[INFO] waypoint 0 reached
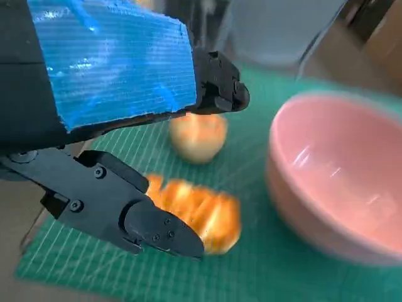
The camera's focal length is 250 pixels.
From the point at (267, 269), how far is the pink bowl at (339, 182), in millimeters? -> Somewhere around 156 millimetres.
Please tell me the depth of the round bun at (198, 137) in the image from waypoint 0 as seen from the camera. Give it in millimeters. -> 287 millimetres.
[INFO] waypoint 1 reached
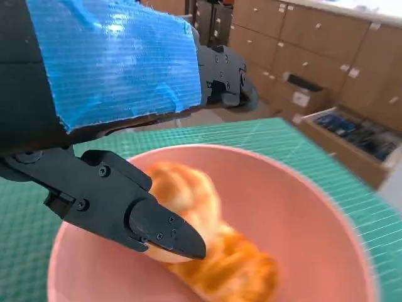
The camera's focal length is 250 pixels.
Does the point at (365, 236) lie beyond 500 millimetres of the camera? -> nope
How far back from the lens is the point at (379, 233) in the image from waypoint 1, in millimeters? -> Roughly 298 millimetres.
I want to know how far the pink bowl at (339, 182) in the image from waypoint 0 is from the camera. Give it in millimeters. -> About 317 millimetres.
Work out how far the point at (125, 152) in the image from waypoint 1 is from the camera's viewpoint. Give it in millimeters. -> Close to 383 millimetres.
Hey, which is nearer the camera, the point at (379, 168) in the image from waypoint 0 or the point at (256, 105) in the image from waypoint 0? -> That's the point at (379, 168) in the image from waypoint 0.
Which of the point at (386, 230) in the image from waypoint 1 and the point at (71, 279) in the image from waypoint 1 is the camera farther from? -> Probably the point at (386, 230) in the image from waypoint 1.
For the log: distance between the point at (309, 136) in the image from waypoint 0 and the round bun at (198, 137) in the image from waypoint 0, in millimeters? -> Estimated: 147 millimetres.
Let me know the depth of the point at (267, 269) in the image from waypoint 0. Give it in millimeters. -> Estimated at 244 millimetres.
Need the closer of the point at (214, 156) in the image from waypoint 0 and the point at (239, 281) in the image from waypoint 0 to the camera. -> It's the point at (239, 281) in the image from waypoint 0.
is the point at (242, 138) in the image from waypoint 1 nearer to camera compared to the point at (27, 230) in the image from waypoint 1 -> nope
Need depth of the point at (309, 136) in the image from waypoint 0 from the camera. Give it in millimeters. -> 319 millimetres.
